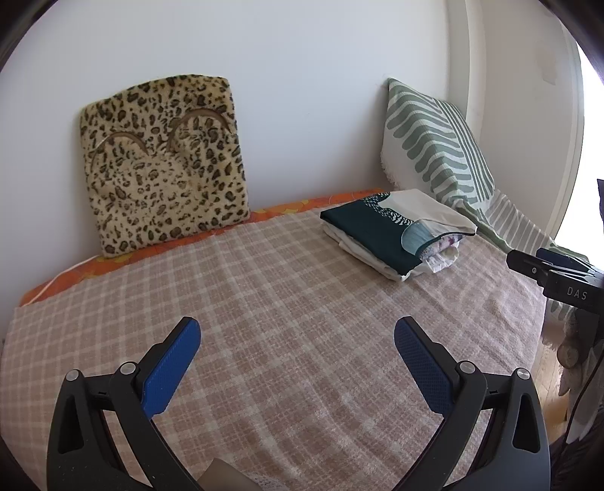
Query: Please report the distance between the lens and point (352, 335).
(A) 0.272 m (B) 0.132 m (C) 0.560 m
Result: (A) 0.272 m
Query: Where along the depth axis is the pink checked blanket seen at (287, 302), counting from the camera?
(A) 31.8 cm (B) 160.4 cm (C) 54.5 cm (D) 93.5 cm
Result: (A) 31.8 cm
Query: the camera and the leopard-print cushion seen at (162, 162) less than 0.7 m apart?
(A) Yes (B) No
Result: (A) Yes
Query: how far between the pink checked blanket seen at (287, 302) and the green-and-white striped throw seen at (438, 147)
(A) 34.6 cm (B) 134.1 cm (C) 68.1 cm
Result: (C) 68.1 cm
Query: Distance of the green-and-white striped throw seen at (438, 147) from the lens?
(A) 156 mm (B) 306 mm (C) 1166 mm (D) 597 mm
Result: (D) 597 mm
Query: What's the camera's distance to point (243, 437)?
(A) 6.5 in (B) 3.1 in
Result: (A) 6.5 in
